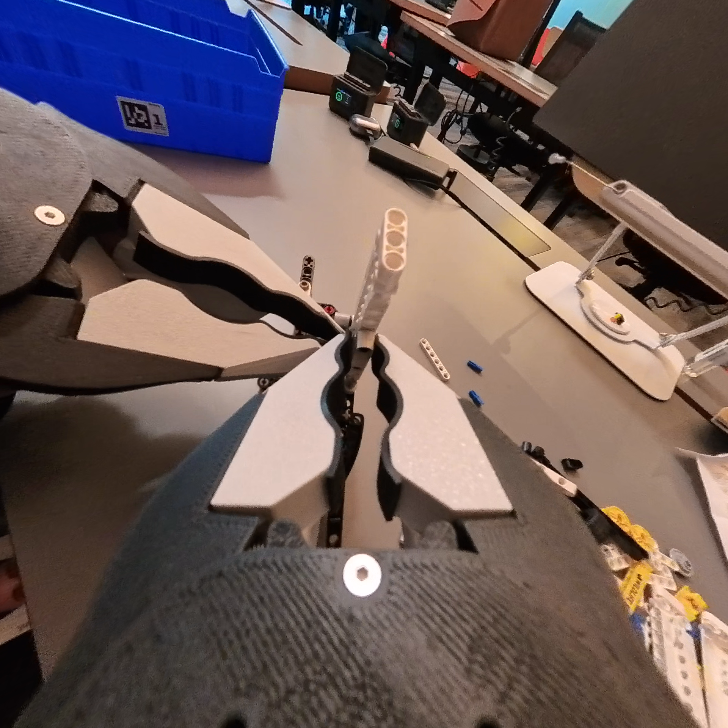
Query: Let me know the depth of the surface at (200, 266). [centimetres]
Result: 11.8 centimetres
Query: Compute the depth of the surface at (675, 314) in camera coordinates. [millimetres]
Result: 2333 millimetres
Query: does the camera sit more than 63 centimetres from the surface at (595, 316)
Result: no
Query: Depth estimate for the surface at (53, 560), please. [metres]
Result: 0.141 metres
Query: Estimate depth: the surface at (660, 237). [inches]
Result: 11.8 inches
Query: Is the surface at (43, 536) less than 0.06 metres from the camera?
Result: no
